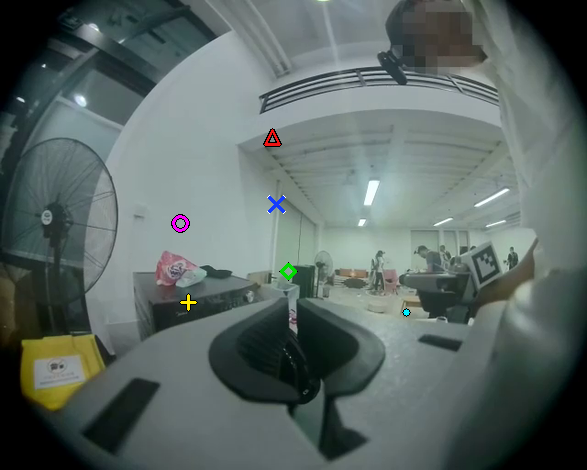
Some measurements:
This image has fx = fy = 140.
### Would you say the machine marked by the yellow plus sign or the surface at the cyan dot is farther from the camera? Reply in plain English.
It's the surface at the cyan dot.

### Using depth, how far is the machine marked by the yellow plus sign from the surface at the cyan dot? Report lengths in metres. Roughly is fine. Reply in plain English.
About 4.5 m.

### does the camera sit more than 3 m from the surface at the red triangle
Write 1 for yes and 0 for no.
0

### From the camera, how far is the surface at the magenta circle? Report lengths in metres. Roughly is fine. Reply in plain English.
About 1.0 m.

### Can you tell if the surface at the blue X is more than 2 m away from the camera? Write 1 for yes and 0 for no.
1

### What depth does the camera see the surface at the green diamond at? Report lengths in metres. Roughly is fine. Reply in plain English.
I'd estimate 3.7 m.

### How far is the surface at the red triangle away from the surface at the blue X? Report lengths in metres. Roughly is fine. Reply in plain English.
Around 1.3 m.

